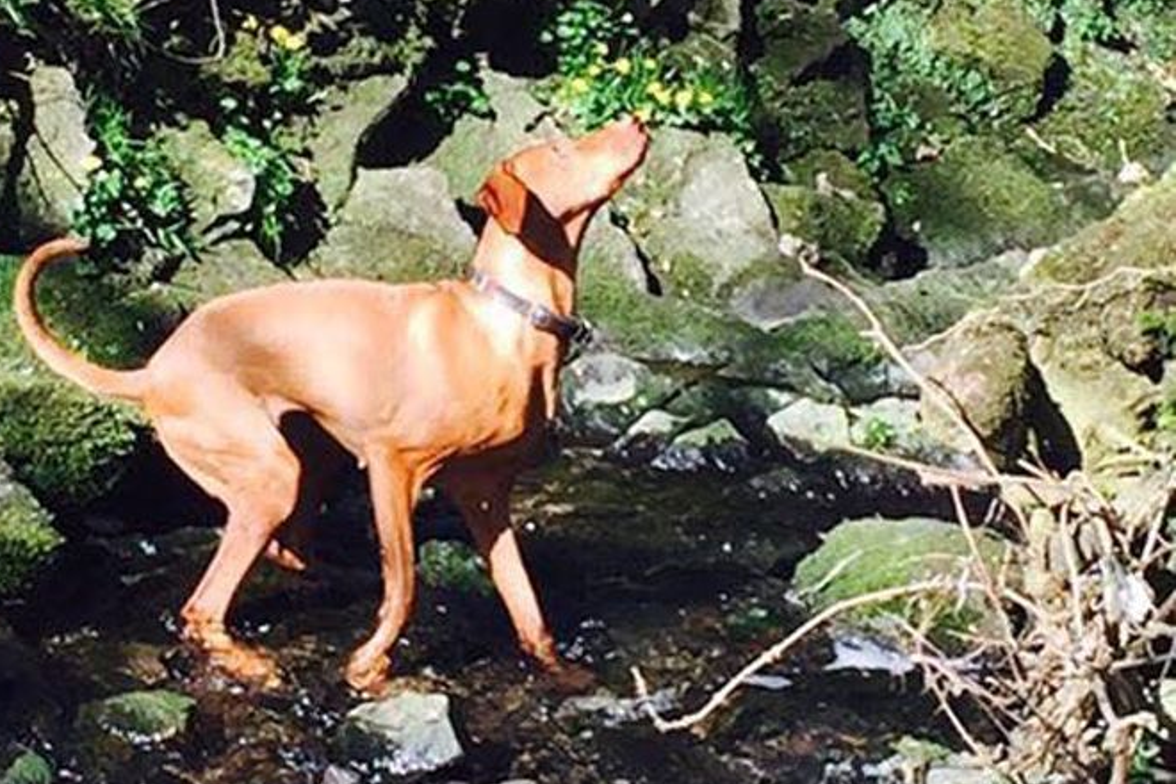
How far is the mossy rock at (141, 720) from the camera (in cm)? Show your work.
Edges: (88, 712), (195, 707)
Actual span ≈ 27.3 cm
Span in pixels = √((195 - 88)² + (712 - 707)²) = 107 px
Focal length ≈ 2180 px
Depth = focal length × actual span / span in pixels = 2180 × 27.3 / 107 = 556.2 cm
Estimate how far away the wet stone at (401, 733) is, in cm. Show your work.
Edges: (338, 733), (457, 733)
Actual span ≈ 29.5 cm
Span in pixels = 457 - 338 = 119 px
Depth = focal length × actual span / span in pixels = 2180 × 29.5 / 119 = 540.4 cm
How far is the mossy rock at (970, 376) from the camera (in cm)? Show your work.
Edges: (1001, 315), (1001, 466)
Actual span ≈ 33.4 cm
Span in pixels = 466 - 315 = 151 px
Depth = focal length × actual span / span in pixels = 2180 × 33.4 / 151 = 482.2 cm
